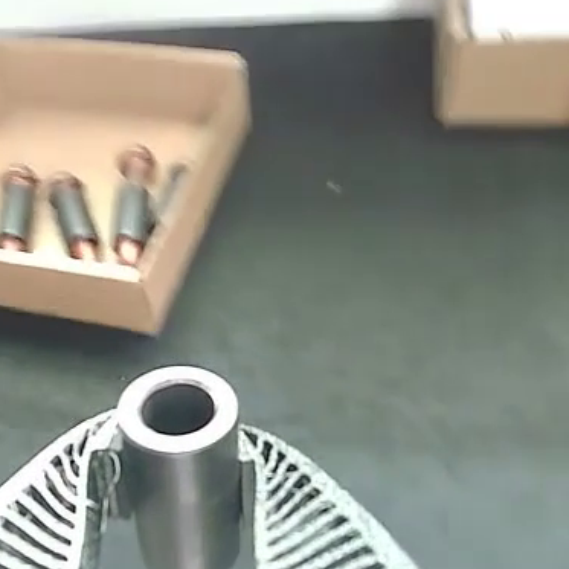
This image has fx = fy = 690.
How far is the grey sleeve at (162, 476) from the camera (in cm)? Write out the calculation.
Physical span: about 2.1 cm
Opposite edges: (119, 476), (241, 476)
Apparent span = 241 - 119 = 122 px
Depth = focal length * physical span / apparent span = 690 * 2.1 / 122 = 11.9 cm
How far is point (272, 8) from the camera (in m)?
0.457
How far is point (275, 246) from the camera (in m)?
0.342
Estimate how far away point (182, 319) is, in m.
0.326
